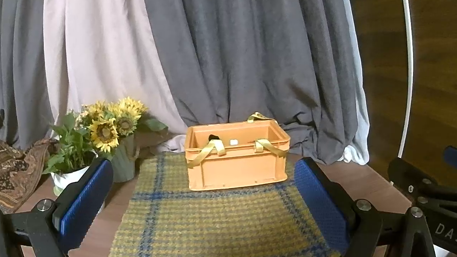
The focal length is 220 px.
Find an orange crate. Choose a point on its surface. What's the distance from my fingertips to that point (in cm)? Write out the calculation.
Where the fingertips would meet: pixel (203, 153), depth ≈ 13.1 cm
Orange crate: pixel (236, 157), depth ≈ 57.1 cm
Forward = object depth - fingertip depth = 57.1 - 13.1 = 44.0 cm
Right of the fingertips ≈ 9.0 cm
Down from the fingertips ≈ 13.0 cm
Total distance = sqrt(forward^2 + right^2 + down^2) = sqrt(44.0^2 + 9.0^2 + 13.0^2) = 46.8 cm
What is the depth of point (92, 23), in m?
0.689
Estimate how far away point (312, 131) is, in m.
0.742
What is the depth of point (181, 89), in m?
0.769
